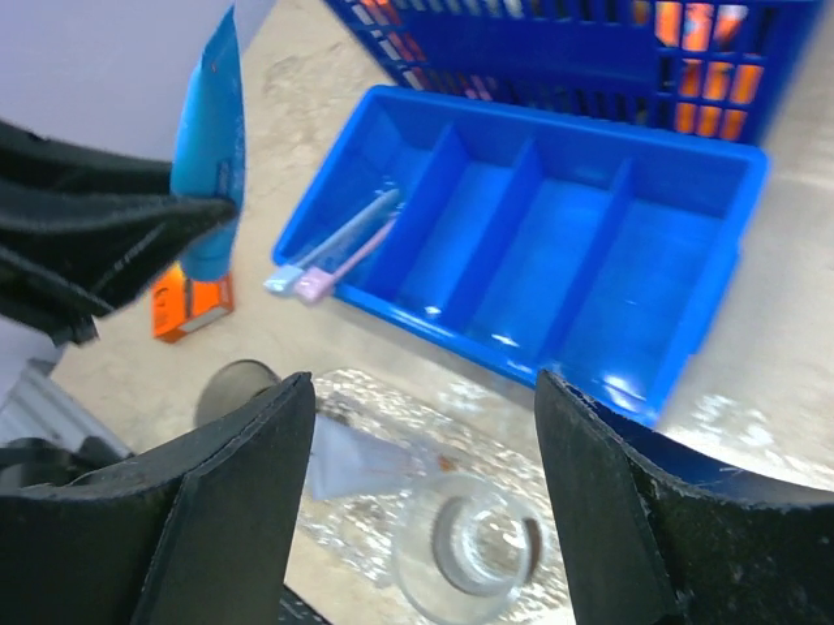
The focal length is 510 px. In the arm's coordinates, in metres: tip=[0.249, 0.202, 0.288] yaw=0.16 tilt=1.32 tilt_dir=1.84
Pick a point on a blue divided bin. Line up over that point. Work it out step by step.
Blue divided bin: pixel (566, 244)
Spot straight below the gripper: (572, 483)
Gap right in the picture ≈ 0.018 m
Gap up in the picture ≈ 0.196 m
Picture right, in the arm's axes = (cos(yaw), sin(yaw)) = (cos(0.16), sin(0.16)) = (0.987, 0.159)
Picture up, in the arm's axes = (-sin(yaw), cos(yaw)) = (-0.159, 0.987)
Move = gap right × picture right + gap up × picture up = 0.018 × (0.987, 0.159) + 0.196 × (-0.159, 0.987) = (-0.013, 0.196) m
New position = tip + move = (0.249, 0.202) + (-0.013, 0.196) = (0.236, 0.398) m
Distance to move = √((-0.013)² + 0.196²) = 0.196 m
Lined up already (within 0.02 m)? 0.196 ≥ 0.02, so no
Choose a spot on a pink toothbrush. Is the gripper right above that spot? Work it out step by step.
Pink toothbrush: pixel (317, 283)
Spot straight below the gripper: (572, 483)
Gap right in the picture ≈ -0.163 m
Gap up in the picture ≈ 0.147 m
Picture right, in the arm's axes = (cos(yaw), sin(yaw)) = (cos(0.16), sin(0.16)) = (0.987, 0.159)
Picture up, in the arm's axes = (-sin(yaw), cos(yaw)) = (-0.159, 0.987)
Move = gap right × picture right + gap up × picture up = -0.163 × (0.987, 0.159) + 0.147 × (-0.159, 0.987) = (-0.184, 0.119) m
New position = tip + move = (0.249, 0.202) + (-0.184, 0.119) = (0.065, 0.321) m
Distance to move = √((-0.184)² + 0.119²) = 0.219 m
Lined up (within 0.02 m)? 0.219 ≥ 0.02, so no
